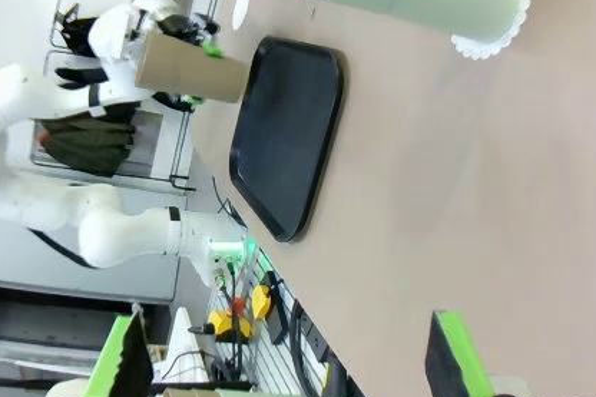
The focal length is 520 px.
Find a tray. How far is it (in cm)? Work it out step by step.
Pixel: (292, 98)
Edge pixels: (262, 220), (306, 45)
Size in pixels = √((306 − 262)² + (220 − 45)²) = 180 px
Physical size ≈ 26.4 cm
Distance = focal length × physical size ÷ size in pixels = 520 × 26.4 ÷ 180 = 76.3 cm
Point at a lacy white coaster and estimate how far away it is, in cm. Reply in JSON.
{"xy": [474, 49], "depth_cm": 41.4}
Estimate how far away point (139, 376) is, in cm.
13.0
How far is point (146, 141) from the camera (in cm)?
466.0
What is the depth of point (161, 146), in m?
4.72
